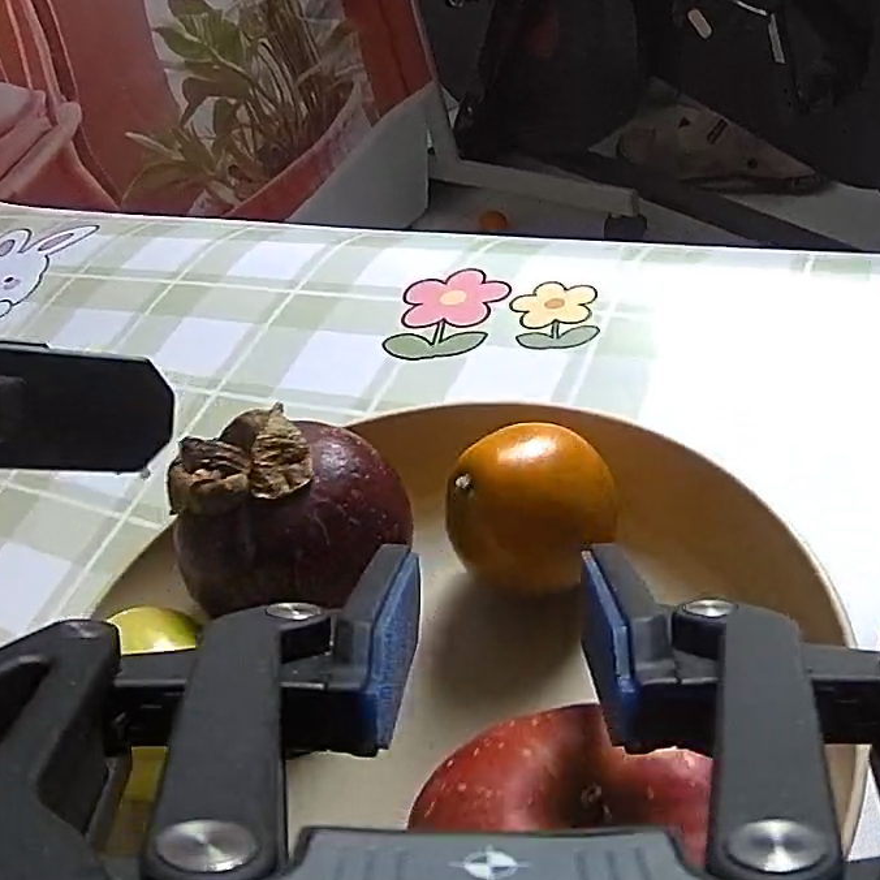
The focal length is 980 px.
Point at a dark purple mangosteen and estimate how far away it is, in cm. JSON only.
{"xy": [296, 525], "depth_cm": 21.8}
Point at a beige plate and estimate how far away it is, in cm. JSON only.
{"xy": [783, 563], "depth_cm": 21.1}
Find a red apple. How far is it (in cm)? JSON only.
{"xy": [564, 779], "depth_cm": 14.7}
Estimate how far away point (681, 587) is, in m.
0.23
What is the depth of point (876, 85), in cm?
84.7
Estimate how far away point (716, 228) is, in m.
1.19
